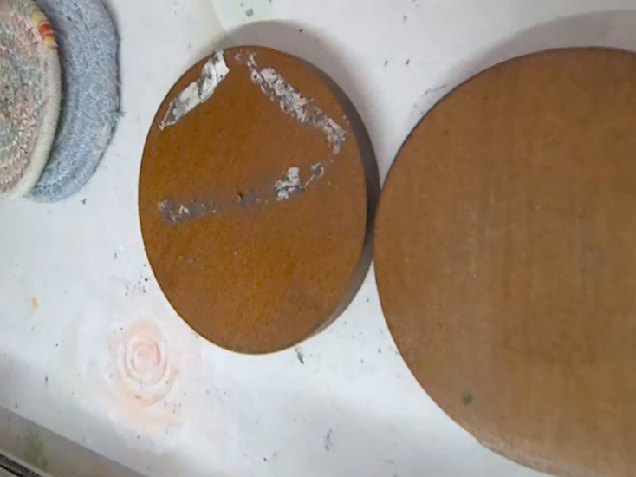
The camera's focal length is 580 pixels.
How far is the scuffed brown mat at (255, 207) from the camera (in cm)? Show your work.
True size ≈ 10.8 cm
Edges: (236, 352), (276, 50)
Apparent size = √((276 - 236)² + (352 - 50)²) = 305 px
Depth = focal length × true size / apparent size = 580 × 10.8 / 305 = 20.5 cm
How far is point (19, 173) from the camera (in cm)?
30.0
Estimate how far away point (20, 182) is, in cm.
29.9
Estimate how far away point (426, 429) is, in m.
0.195
